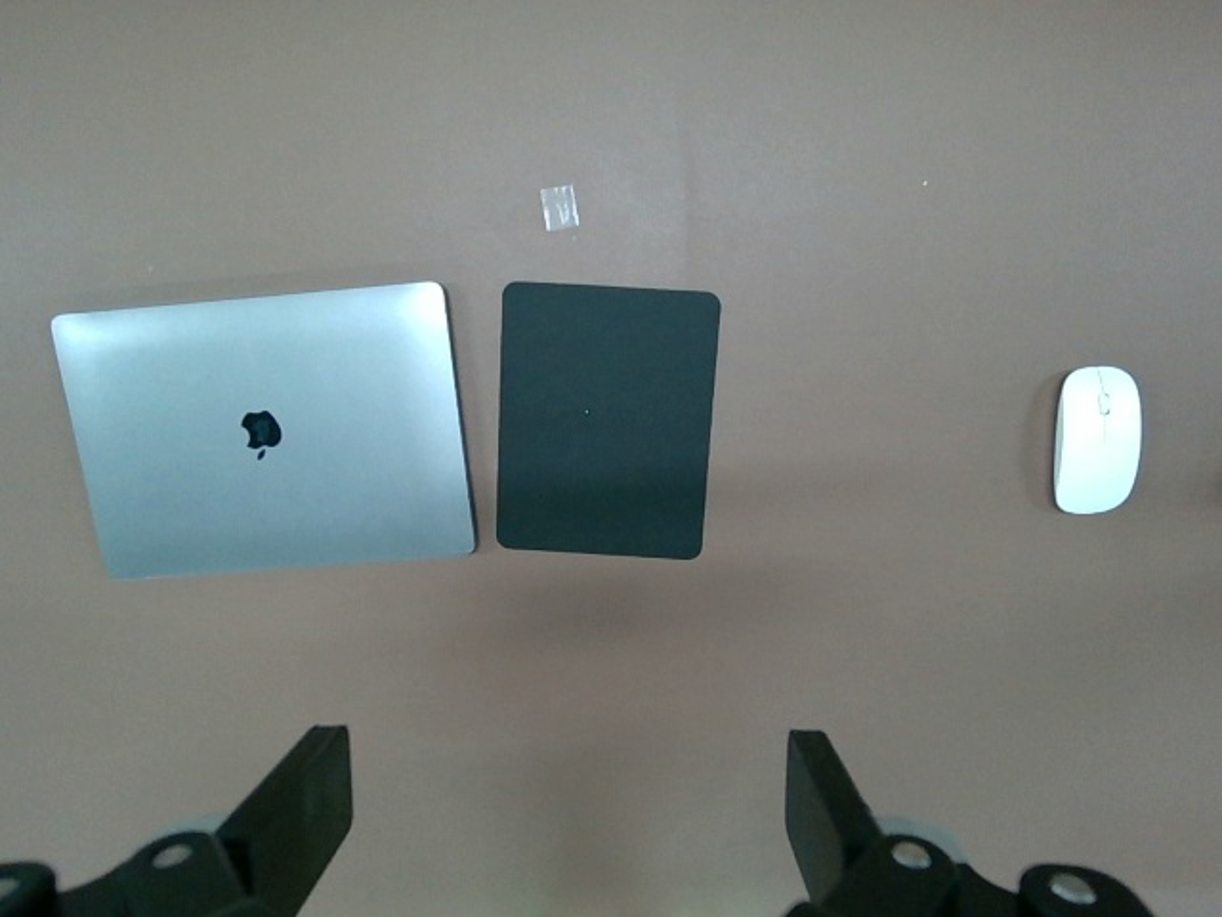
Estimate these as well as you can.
### Express the location of the mouse relative to the camera as a 3D vector in mm, with the axes being x right, y down, z forward.
(358, -6, 548)

### in camera coordinates (x right, y down, z forward), what is the position of the silver laptop? use mm.
(-268, -28, 570)

